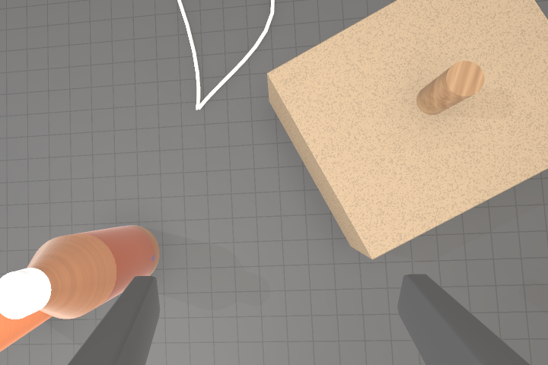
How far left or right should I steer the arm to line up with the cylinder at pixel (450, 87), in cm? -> 13.4 cm right.
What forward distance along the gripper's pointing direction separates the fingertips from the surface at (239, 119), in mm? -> 304 mm.
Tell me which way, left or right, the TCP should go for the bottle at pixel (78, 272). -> Left.
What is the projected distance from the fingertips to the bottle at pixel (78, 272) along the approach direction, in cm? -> 12.7 cm.
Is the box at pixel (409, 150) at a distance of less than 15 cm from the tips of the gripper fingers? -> No.
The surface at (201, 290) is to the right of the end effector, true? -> No.
